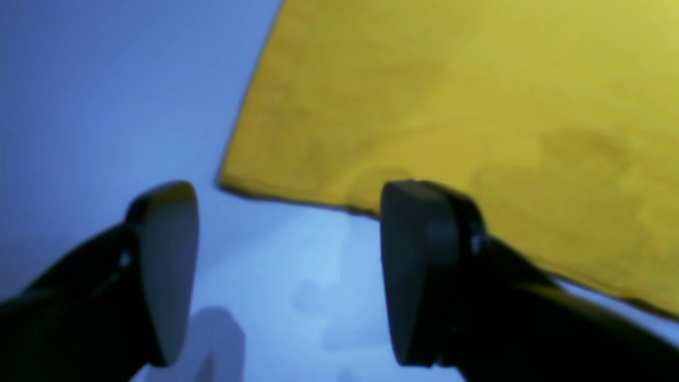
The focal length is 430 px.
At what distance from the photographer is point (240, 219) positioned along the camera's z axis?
0.197m

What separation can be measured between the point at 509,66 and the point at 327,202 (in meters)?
0.160

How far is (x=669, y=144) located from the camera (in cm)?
30.0

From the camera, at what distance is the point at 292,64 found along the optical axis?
0.787 feet

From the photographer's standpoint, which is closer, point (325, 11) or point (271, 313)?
point (271, 313)

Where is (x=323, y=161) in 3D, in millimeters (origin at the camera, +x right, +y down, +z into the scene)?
(-9, -14, 220)

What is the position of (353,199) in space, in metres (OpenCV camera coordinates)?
(0.006, 0.004, 0.216)

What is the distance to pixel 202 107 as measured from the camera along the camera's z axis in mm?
214

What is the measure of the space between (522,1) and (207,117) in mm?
239

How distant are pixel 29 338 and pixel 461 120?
240mm

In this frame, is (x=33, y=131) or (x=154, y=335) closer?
(x=154, y=335)

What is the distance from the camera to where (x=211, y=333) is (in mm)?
173

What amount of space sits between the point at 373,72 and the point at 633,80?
0.191 m

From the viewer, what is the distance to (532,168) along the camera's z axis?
260 mm

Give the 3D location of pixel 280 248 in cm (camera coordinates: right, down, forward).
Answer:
(-2.8, 2.7, 19.7)

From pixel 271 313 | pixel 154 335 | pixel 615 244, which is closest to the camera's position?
pixel 154 335

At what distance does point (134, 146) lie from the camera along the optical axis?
0.195m

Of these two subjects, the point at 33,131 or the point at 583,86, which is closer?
the point at 33,131

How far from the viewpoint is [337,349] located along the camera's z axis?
0.186 meters

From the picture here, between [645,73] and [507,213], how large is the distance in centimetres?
17.5

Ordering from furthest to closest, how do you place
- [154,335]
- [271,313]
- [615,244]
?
[615,244] → [271,313] → [154,335]

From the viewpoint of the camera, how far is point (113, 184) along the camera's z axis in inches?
7.29

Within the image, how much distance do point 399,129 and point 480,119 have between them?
0.053m
